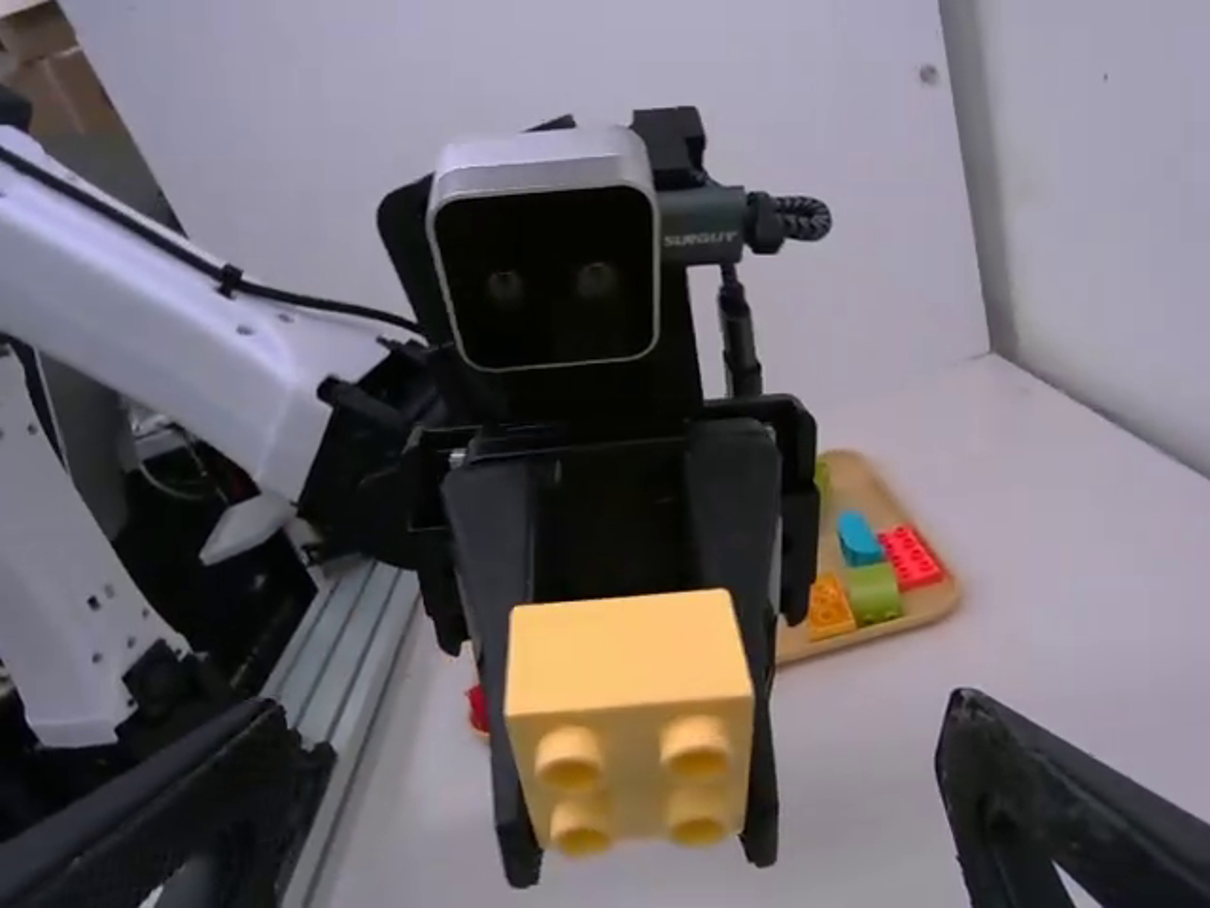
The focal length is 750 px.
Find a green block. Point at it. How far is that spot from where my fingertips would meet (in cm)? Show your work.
Where the fingertips would meet: pixel (612, 734), depth ≈ 9.5 cm
Green block: pixel (876, 600), depth ≈ 51.8 cm
Forward = object depth - fingertip depth = 51.8 - 9.5 = 42.3 cm
Right of the fingertips ≈ 18.8 cm
Down from the fingertips ≈ 6.2 cm
Distance = sqrt(forward^2 + right^2 + down^2) = sqrt(42.3^2 + 18.8^2 + 6.2^2) = 46.7 cm
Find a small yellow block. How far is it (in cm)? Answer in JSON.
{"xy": [829, 615], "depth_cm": 52.1}
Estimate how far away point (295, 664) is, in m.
0.696
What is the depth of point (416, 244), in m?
0.231
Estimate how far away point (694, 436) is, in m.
0.167
